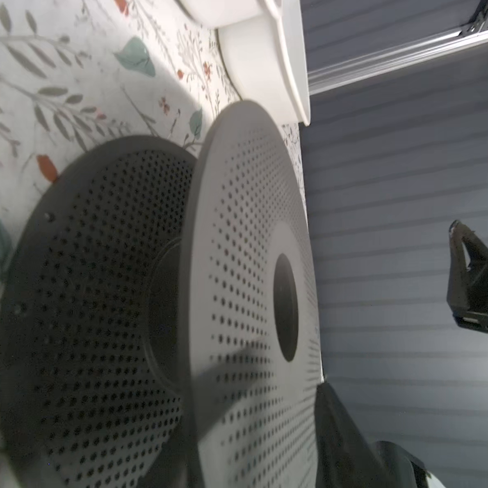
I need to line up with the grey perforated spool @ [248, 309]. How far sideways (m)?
0.004 m left
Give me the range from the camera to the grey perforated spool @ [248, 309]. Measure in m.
Approx. 0.095 m
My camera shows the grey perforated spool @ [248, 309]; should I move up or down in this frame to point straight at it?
Up
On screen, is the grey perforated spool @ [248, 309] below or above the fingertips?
Above
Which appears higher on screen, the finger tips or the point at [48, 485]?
The finger tips
